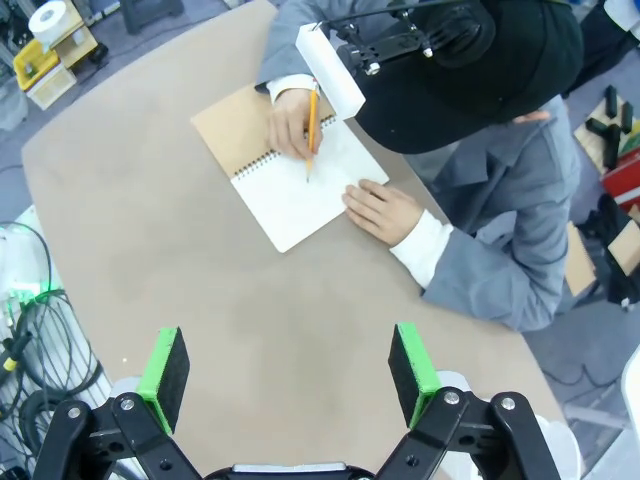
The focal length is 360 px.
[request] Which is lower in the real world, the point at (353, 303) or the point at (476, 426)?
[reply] point at (353, 303)
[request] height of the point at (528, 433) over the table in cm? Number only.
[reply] 45.2
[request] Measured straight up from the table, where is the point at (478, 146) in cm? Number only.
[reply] 9.3
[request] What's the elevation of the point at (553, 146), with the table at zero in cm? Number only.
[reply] 17.2
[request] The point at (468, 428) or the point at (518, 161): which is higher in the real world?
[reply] point at (468, 428)
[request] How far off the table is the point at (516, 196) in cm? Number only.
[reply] 9.4
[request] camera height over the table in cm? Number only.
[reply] 53.1
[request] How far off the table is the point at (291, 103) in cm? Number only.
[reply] 8.0
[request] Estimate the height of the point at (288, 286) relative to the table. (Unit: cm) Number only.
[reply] 0.0
